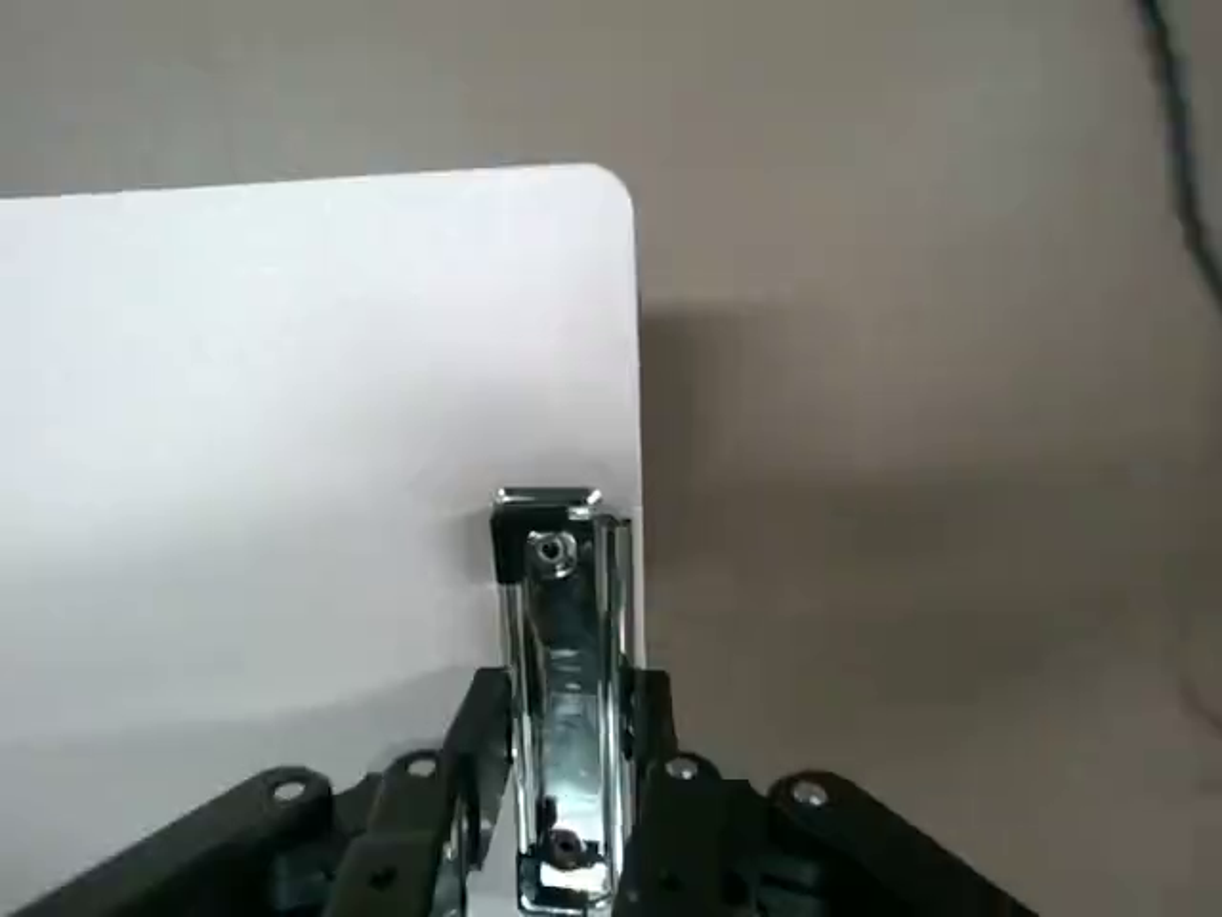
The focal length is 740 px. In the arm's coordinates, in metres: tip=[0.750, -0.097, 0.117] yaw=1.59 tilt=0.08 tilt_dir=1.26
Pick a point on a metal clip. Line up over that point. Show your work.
Metal clip: at (558, 629)
Going straight down, the gripper lands at: (575, 709)
Error right in the image ≈ -0.004 m
Error up in the image ≈ 0.020 m
Image right, in the arm's axes = (cos(yaw), sin(yaw)) = (cos(1.59), sin(1.59)) = (-0.019, 1.000)
Image up, in the arm's axes = (-sin(yaw), cos(yaw)) = (-1.000, -0.019)
Move = error right × image right + error up × image up = -0.004 × (-0.019, 1.000) + 0.020 × (-1.000, -0.019) = (-0.020, -0.004) m
Target = tip + move = (0.750, -0.097) + (-0.020, -0.004) = (0.730, -0.101) m
Distance to move = √((-0.020)² + (-0.004)²) = 0.02040 m
Lined up to begin with (within 0.02 m)? 0.02040 ≥ 0.02, so no
